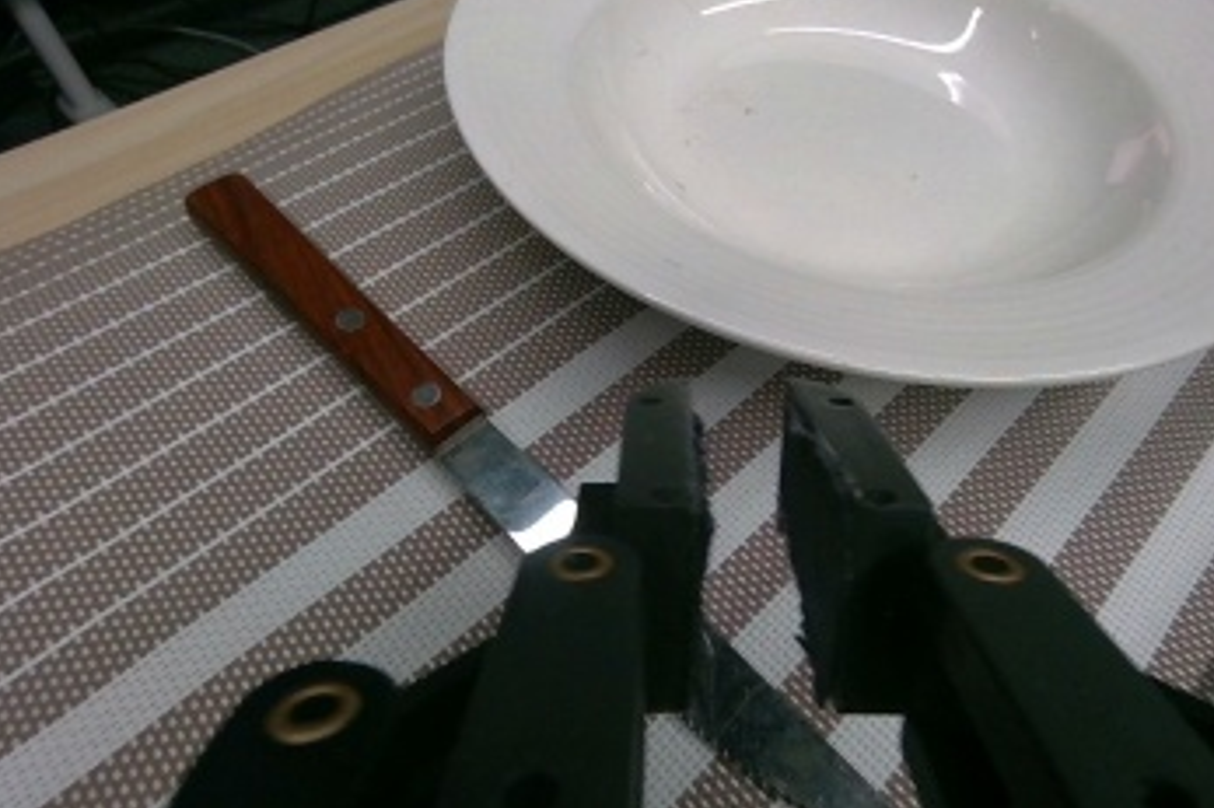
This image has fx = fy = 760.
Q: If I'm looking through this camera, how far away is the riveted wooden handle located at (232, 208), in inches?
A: 7 inches.
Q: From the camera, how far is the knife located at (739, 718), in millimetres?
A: 130 millimetres.
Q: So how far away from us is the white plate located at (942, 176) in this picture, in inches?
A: 8 inches.
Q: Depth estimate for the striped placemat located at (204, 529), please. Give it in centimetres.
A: 14 centimetres.
